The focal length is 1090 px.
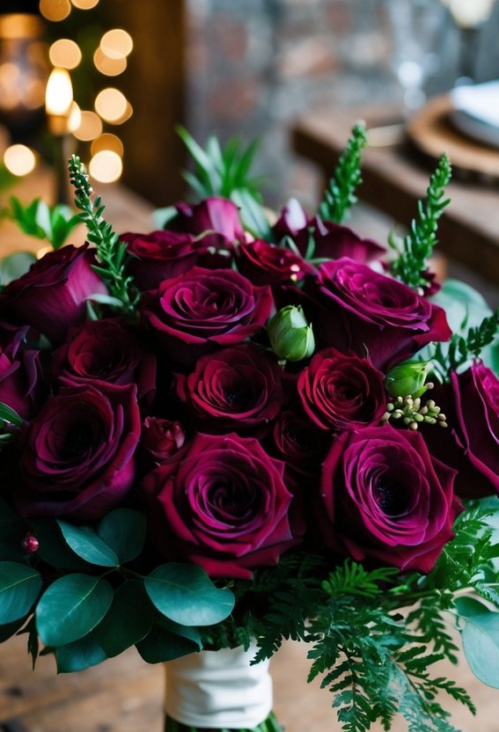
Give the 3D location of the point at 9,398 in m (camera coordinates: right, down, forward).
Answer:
(-0.14, 0.02, 0.62)

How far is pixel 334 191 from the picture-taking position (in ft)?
2.65

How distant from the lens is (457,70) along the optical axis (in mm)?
2672

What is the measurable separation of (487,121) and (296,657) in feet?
3.11

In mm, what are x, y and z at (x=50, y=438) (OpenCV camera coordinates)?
(-108, 39, 585)

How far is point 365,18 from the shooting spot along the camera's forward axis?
118 inches

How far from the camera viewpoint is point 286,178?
309cm

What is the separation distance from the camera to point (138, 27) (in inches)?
120

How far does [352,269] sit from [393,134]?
122cm

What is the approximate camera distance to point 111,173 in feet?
11.0

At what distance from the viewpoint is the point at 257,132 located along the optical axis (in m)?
2.98

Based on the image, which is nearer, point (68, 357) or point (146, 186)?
point (68, 357)

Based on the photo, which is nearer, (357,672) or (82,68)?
(357,672)

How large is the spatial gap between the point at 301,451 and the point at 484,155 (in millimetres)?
1120

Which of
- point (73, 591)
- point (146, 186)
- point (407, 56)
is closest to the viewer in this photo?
point (73, 591)

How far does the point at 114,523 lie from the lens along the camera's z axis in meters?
0.59

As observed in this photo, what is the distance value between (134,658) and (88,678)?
5 cm

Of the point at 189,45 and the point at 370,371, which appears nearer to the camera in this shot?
the point at 370,371

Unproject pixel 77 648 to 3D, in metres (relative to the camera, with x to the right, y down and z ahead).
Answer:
(-0.10, 0.16, 0.59)

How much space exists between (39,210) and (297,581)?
1.30ft

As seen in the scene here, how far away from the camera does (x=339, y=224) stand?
2.54 ft

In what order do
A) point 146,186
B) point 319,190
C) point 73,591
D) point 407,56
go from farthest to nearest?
point 146,186 > point 319,190 > point 407,56 > point 73,591

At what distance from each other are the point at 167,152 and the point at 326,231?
2.39 m
